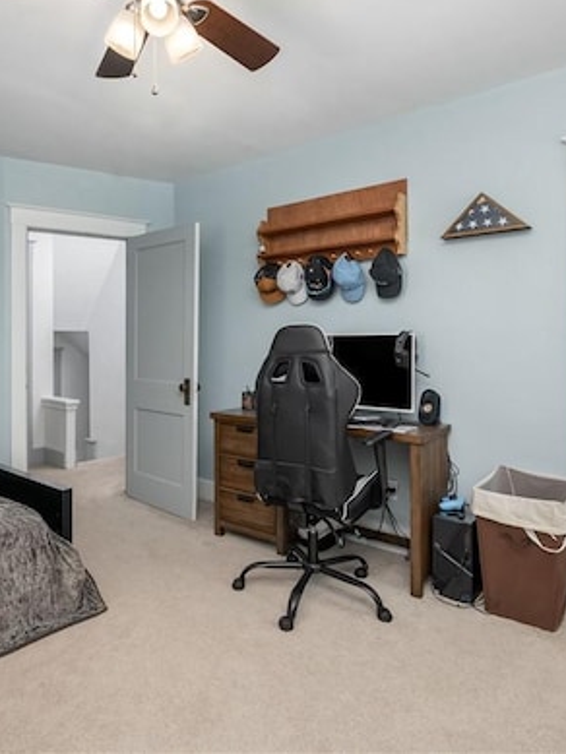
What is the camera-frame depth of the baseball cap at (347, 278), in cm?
322.3
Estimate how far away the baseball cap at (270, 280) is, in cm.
365.6
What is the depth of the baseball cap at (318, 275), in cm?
336.3
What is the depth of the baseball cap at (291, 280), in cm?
349.6
